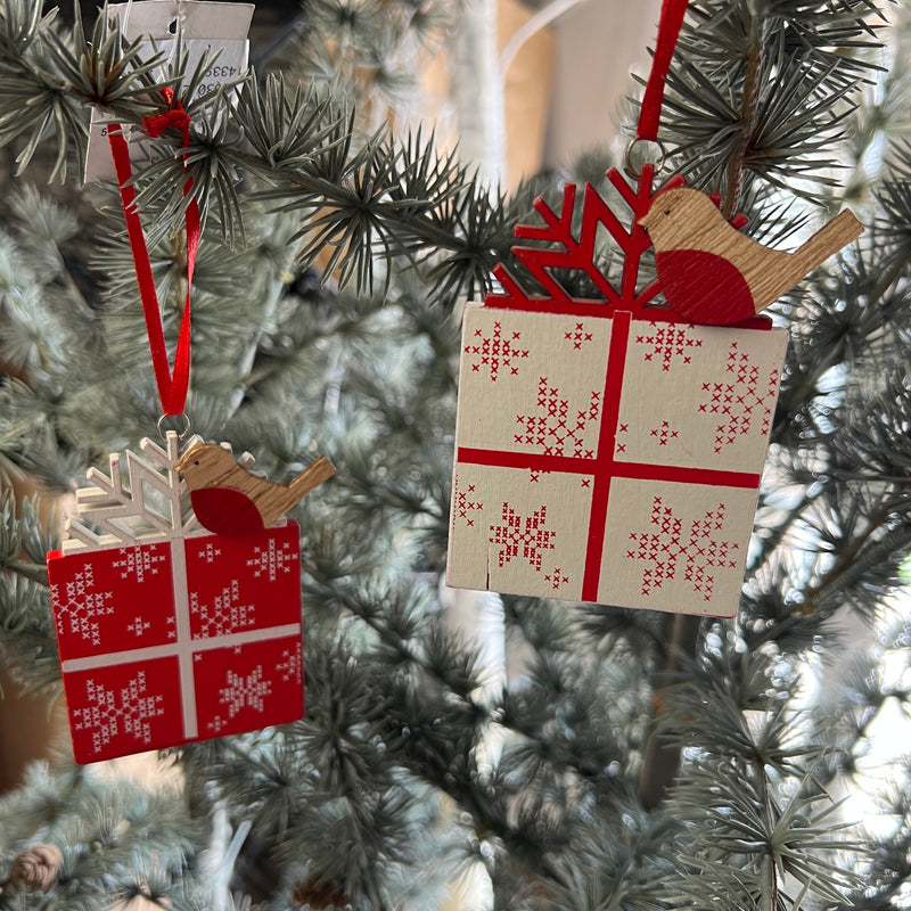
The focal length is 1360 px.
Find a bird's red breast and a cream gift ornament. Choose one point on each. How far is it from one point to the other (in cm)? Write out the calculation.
Bird's red breast: pixel (704, 287), depth ≈ 31.7 cm
Cream gift ornament: pixel (608, 433), depth ≈ 33.4 cm
Gap across the image ≈ 3.9 cm
Depth gap = 33.4 − 31.7 = 1.7 cm
Distance = √(gap across the image² + depth gap²) = √(3.9² + 1.7²) = 4.3 cm
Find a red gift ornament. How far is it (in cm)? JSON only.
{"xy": [171, 615], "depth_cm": 37.6}
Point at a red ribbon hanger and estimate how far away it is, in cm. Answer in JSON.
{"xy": [144, 263], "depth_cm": 34.7}
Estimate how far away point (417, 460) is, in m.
0.483
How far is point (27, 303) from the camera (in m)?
0.497
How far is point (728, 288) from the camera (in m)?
0.317
